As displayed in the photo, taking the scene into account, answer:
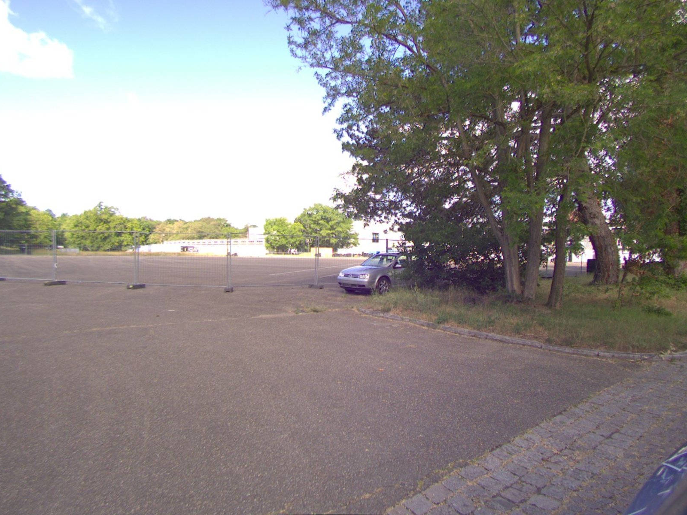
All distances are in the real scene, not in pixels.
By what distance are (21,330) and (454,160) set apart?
32.6ft

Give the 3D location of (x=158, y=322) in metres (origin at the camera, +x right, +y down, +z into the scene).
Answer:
(-3.68, 1.25, 8.42)

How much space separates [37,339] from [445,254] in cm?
863

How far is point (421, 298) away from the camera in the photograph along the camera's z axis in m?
9.92

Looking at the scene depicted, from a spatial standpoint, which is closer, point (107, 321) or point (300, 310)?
point (107, 321)

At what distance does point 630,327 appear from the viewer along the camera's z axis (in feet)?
26.0

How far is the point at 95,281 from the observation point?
1746cm

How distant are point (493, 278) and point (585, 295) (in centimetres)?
324

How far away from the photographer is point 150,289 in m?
14.4

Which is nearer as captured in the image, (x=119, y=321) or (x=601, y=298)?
(x=119, y=321)

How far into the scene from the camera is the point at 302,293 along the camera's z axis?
14.3 m

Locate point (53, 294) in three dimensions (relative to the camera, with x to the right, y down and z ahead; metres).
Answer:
(-8.77, 1.08, 12.68)

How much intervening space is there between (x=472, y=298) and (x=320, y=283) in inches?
361

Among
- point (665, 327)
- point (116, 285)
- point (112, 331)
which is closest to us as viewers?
point (112, 331)

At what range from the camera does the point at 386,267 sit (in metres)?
14.6

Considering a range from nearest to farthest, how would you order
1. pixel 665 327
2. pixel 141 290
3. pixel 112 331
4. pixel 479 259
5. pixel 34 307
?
pixel 112 331
pixel 665 327
pixel 34 307
pixel 479 259
pixel 141 290

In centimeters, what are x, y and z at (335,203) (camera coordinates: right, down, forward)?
(-24, -151, 1236)

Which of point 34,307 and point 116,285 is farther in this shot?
point 116,285

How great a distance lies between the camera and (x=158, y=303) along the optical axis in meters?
11.3

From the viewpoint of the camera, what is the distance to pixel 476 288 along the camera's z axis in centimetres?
1243

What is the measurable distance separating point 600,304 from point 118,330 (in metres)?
11.6

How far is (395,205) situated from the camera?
1856cm

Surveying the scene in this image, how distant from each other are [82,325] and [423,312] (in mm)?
6860
